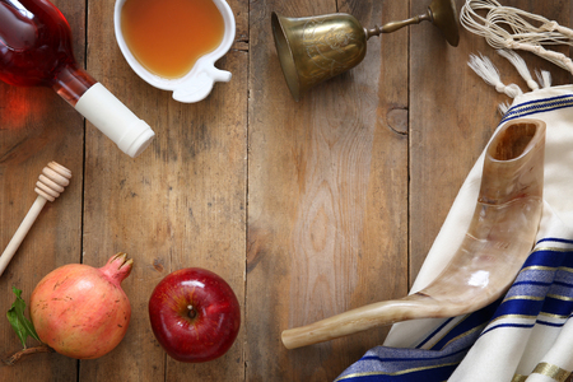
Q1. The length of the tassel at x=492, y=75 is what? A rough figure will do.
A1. roughly 2 inches

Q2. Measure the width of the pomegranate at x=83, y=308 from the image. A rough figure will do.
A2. roughly 3 inches

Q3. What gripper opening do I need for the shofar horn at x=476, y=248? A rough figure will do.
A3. roughly 2 inches

